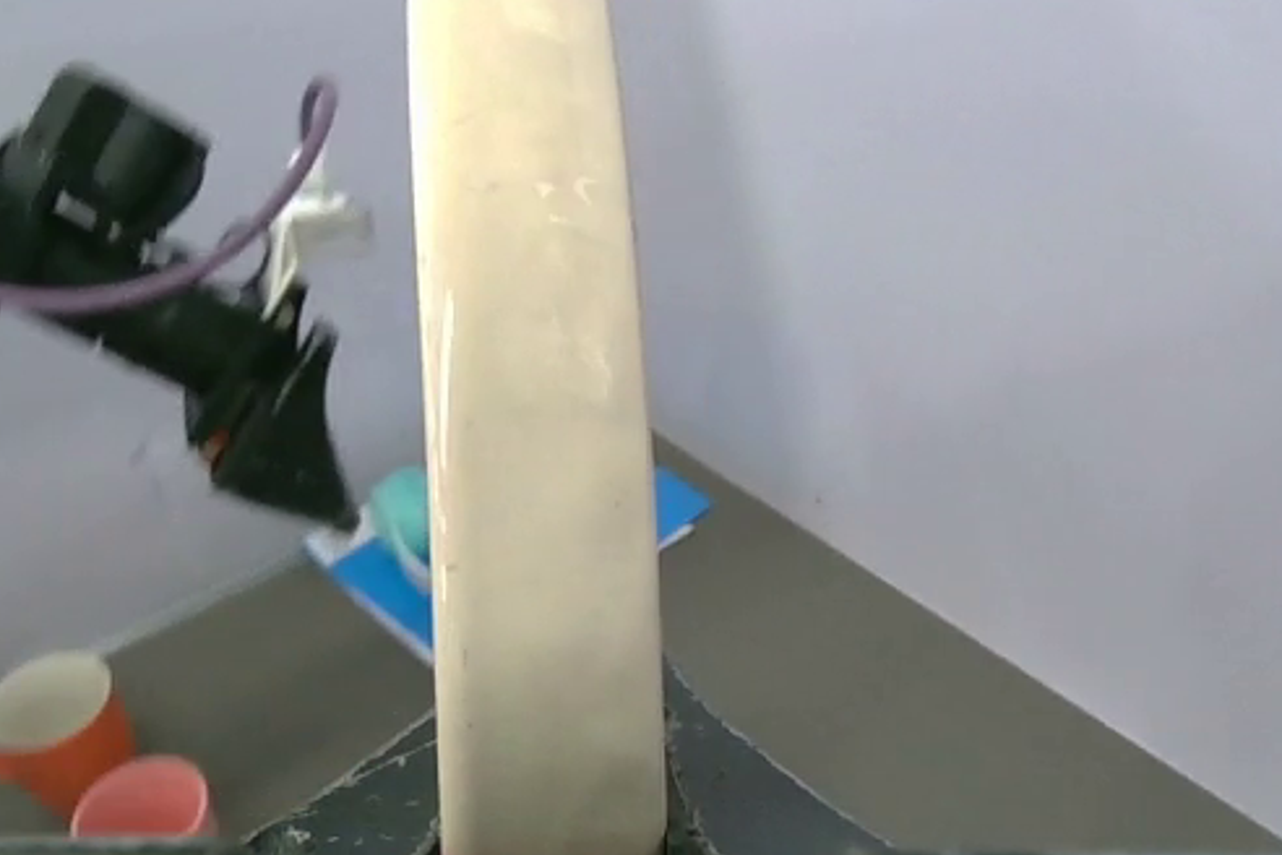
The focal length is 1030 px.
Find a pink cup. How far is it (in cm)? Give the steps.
Location: (155, 796)
Edge pixels: (84, 797), (209, 797)
Span in the image = 209 − 84 = 125 px
Physical span ≈ 7.8 cm
Distance = focal length × physical span / span in the image = 1030 × 7.8 / 125 = 64.3 cm
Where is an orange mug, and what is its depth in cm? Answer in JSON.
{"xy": [50, 731], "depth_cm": 73.5}
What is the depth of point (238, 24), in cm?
78.2
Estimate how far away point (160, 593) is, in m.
0.979
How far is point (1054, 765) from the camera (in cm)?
75.6
